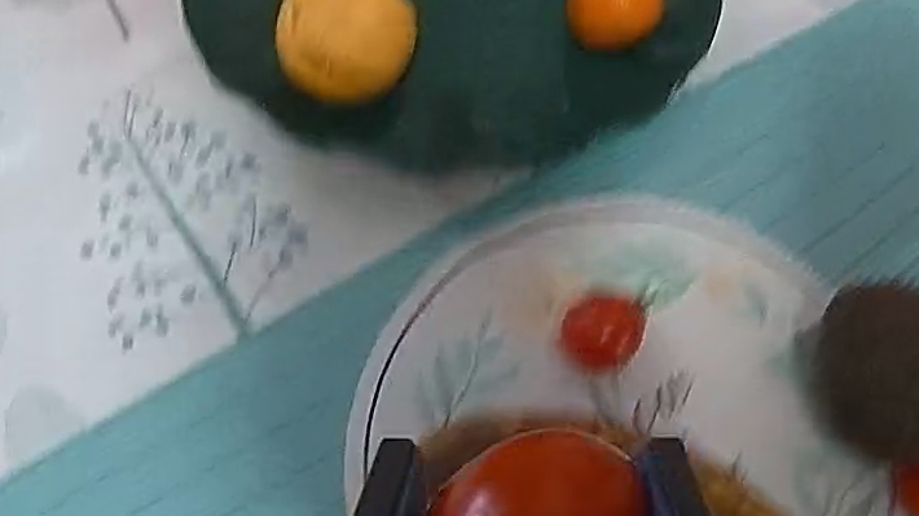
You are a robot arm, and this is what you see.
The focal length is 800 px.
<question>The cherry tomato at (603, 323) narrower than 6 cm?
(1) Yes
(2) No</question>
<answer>(1) Yes</answer>
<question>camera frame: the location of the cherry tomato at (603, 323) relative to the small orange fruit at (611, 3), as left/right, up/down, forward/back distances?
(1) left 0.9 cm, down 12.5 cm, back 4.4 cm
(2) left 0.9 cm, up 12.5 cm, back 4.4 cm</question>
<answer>(1) left 0.9 cm, down 12.5 cm, back 4.4 cm</answer>
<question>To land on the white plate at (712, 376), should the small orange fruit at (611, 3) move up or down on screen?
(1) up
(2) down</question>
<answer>(2) down</answer>
